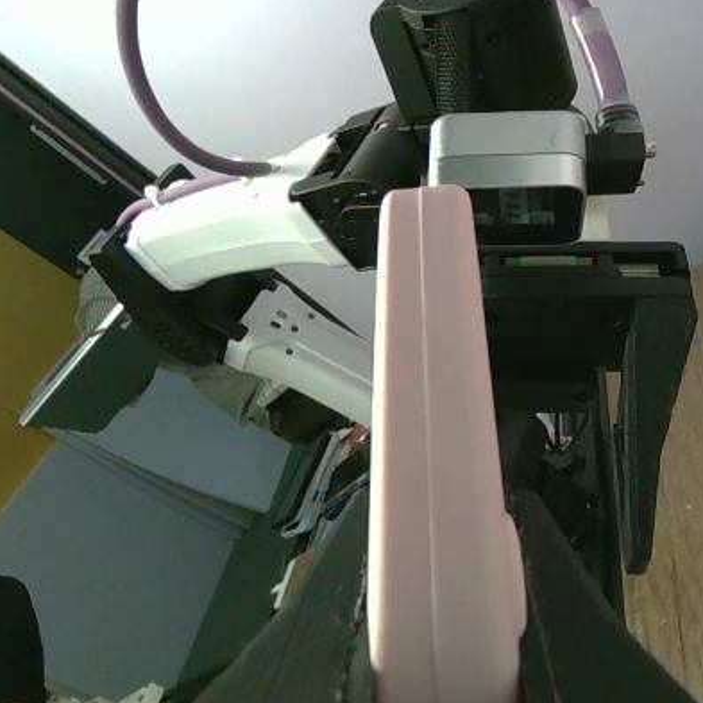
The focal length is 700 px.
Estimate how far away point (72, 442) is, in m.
3.236
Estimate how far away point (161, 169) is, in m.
0.820
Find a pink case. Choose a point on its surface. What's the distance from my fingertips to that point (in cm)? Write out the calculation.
Where the fingertips would meet: at (464, 531), depth ≈ 9.5 cm
Pink case: at (446, 573), depth ≈ 6.1 cm
Ahead = object depth - fingertip depth = 6.1 - 9.5 = -3.4 cm
Right of the fingertips ≈ -0.2 cm
Down from the fingertips ≈ -0.9 cm
Total distance = sqrt(ahead^2 + right^2 + down^2) = sqrt((-3.4)^2 + (-0.2)^2 + (-0.9)^2) = 3.5 cm
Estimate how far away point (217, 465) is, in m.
3.346
